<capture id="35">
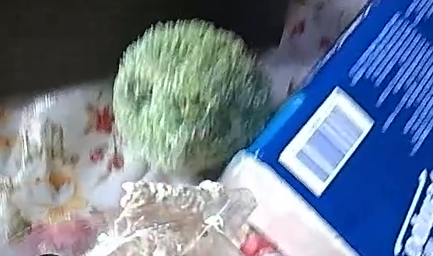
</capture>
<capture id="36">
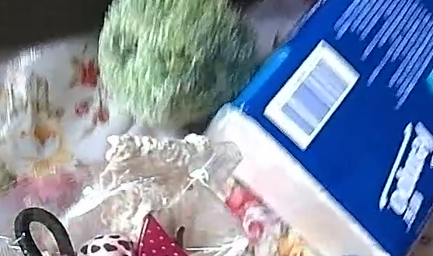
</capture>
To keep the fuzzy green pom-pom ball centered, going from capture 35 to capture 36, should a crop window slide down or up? up
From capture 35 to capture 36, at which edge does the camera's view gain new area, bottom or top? bottom
